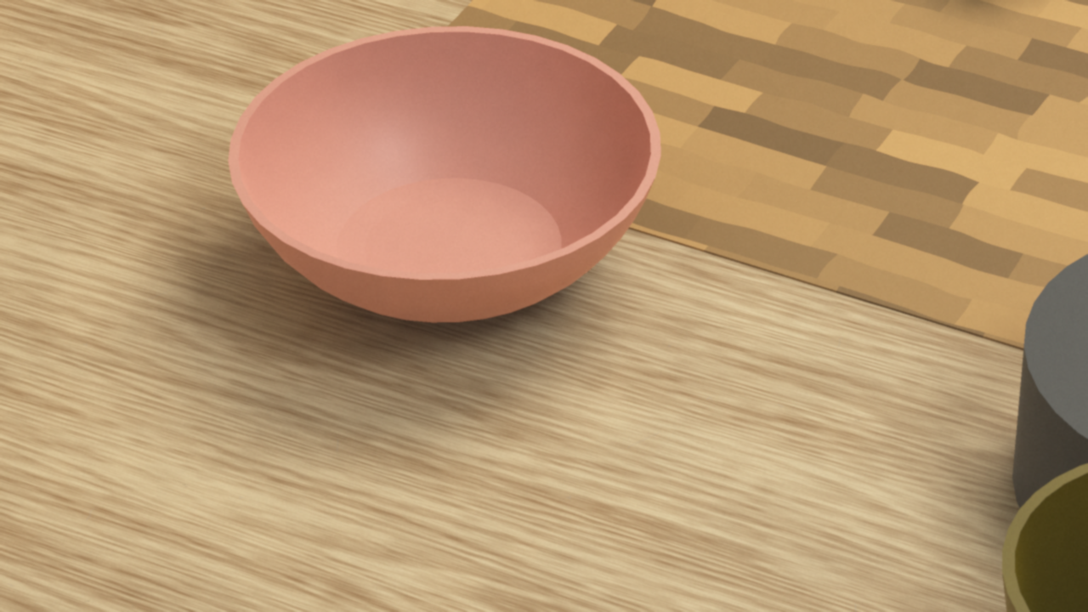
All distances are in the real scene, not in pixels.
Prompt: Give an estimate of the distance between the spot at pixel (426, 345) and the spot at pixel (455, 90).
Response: 10.0 centimetres

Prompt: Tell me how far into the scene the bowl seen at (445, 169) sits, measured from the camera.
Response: 109.3 centimetres

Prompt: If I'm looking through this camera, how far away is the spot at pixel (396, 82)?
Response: 109.3 centimetres

